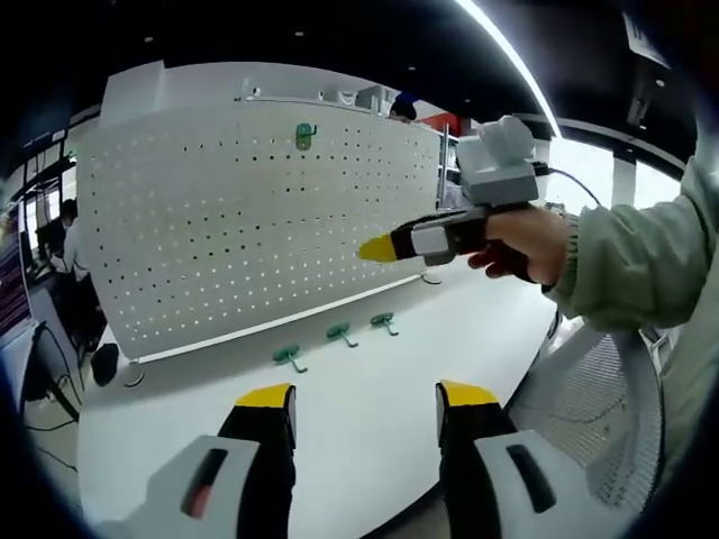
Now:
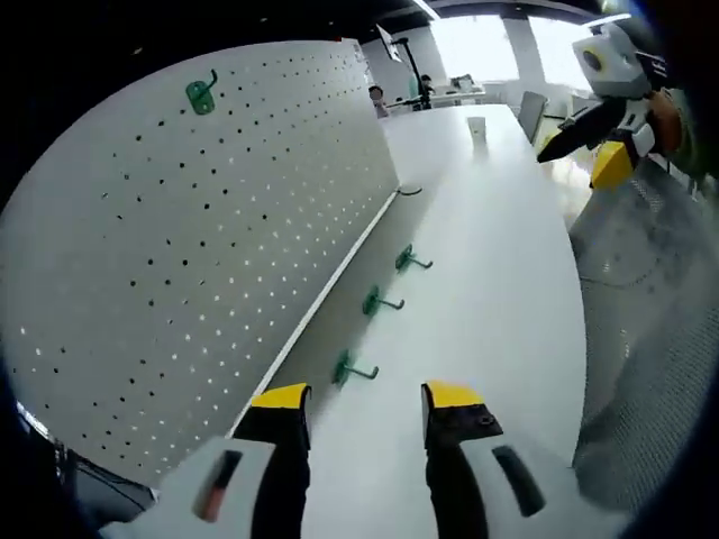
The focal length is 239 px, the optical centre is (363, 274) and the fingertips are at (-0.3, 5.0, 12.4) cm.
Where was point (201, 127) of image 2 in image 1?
[295, 157]
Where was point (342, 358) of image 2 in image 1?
[290, 350]
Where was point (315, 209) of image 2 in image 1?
[353, 249]
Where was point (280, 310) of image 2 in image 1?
[277, 299]
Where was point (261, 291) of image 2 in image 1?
[273, 279]
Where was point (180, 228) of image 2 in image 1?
[253, 210]
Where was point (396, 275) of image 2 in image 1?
[368, 327]
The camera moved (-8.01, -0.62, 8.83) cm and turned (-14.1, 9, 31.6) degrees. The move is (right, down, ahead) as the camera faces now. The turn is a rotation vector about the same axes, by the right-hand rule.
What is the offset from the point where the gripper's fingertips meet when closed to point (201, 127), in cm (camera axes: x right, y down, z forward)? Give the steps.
In image 1: (295, 157)
Lens distortion: too large to triangulate
Depth by eye ≈ 15.8 cm
Right of the camera ≈ -15.7 cm
Down from the camera ≈ -14.4 cm
Offset = (right, down, depth) - fingertips = (-15.7, -14.4, 15.8) - (-0.3, 5.0, 12.4) = (-15.4, -19.4, 3.4) cm
Between the fingers? no
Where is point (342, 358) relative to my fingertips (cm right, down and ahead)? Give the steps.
In image 1: (290, 350)
Lens distortion: small
Corrected for the turn = (290, 350) rotated by (14.1, -9, -31.6) degrees = (290, 329)
Parallax in x = 290 - 342 = -52 px
Pixels from centre = 290 - 363 = -73 px
Depth = (focal length × move right - pixels from centre × move ahead) / parallax = (239 × (-8.01) - (-73) × 8.83) / (-52) = (-1914.39 - (-644.59)) / (-52) = -1269.8 / (-52) = 24.4 cm
Right of the camera ≈ -2.2 cm
Down from the camera ≈ 9.0 cm
Offset = (right, down, depth) - fingertips = (-2.2, 9.0, 24.4) - (-0.3, 5.0, 12.4) = (-1.9, 4.0, 12.0) cm
Between the fingers? no
